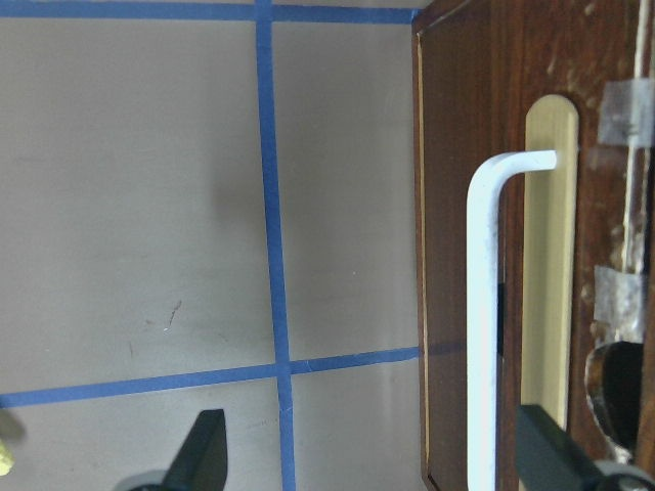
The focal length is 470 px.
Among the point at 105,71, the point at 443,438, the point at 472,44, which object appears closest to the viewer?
the point at 472,44

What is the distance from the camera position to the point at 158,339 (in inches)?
12.90

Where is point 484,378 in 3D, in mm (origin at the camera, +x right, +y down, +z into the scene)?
(62, 53, 192)

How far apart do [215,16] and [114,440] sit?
29.5 cm

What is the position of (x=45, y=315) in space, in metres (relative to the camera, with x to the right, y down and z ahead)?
(-0.186, 0.045, 0.310)

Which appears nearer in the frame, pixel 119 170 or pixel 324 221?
pixel 119 170

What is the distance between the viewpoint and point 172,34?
11.63 inches

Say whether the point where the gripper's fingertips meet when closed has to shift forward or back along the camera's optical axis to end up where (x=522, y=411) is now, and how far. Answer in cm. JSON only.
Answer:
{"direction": "back", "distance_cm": 2.0}

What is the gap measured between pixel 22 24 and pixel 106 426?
263 mm

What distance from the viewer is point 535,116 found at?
0.195 metres

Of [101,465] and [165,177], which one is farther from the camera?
[101,465]

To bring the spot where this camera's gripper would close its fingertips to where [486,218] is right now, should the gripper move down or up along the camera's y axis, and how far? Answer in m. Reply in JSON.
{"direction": "up", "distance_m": 0.069}

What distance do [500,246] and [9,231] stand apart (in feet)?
0.953

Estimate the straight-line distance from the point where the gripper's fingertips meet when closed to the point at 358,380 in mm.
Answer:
208

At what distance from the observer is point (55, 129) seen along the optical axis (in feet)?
0.957

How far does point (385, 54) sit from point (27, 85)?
0.226 meters

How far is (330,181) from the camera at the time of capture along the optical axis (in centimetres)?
33.1

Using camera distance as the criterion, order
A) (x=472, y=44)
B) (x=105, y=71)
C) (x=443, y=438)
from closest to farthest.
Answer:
1. (x=472, y=44)
2. (x=105, y=71)
3. (x=443, y=438)

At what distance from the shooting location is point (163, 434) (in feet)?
1.117

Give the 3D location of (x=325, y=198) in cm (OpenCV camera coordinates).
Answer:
(-0.3, -3.4, 33.3)

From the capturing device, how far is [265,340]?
1.125ft

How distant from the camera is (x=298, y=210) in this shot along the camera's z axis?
0.331 m

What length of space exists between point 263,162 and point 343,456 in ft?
0.771

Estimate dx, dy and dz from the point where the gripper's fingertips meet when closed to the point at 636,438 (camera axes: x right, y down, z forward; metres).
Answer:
(0.092, 0.007, 0.000)

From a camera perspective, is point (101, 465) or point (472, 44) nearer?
point (472, 44)

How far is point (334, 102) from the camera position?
1.058ft
